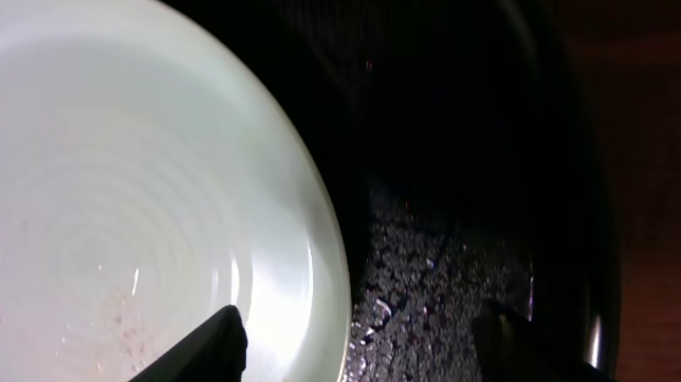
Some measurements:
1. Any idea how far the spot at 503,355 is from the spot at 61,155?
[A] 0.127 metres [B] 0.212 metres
[A]
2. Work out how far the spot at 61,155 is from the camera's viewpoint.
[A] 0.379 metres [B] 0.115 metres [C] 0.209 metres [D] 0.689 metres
[B]
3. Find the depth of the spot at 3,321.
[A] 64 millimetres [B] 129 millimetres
[B]
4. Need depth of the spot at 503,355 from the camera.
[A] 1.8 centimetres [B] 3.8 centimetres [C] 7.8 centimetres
[C]
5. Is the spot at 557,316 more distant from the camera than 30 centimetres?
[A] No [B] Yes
[A]
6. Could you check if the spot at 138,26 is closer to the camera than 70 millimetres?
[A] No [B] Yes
[A]
